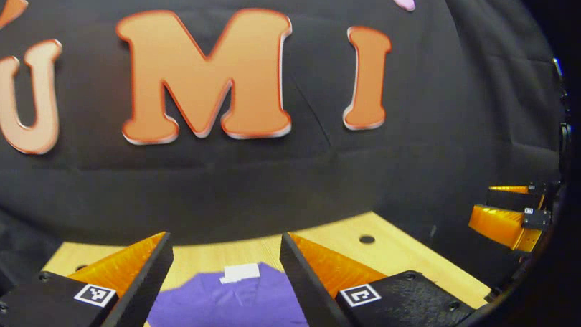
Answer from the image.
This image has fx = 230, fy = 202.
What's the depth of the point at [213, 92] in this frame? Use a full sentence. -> The point at [213, 92] appears at a camera distance of 16.9 inches.
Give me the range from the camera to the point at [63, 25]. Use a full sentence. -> The distance between the lens and the point at [63, 25] is 8.9 inches.
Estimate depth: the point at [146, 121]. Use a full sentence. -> The point at [146, 121] has a depth from the camera of 15.8 inches.
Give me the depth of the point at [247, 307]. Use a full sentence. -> The distance from the camera to the point at [247, 307] comes out to 17.2 inches.
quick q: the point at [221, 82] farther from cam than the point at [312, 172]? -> No
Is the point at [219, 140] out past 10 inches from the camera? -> Yes
